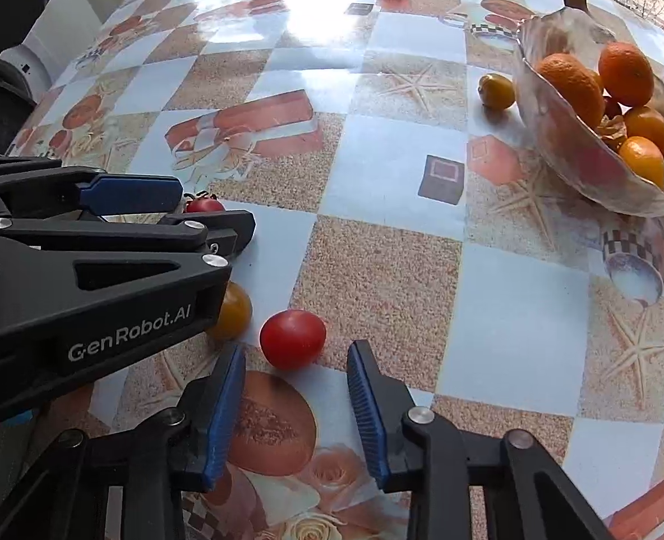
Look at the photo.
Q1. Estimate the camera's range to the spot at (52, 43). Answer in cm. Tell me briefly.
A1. 61.9 cm or so.

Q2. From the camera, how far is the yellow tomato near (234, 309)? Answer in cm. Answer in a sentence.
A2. It's roughly 12.5 cm from the lens.

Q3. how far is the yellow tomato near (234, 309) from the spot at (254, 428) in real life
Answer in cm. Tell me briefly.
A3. Approximately 4.8 cm.

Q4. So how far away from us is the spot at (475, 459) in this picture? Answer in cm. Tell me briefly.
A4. Looks like 6.7 cm.

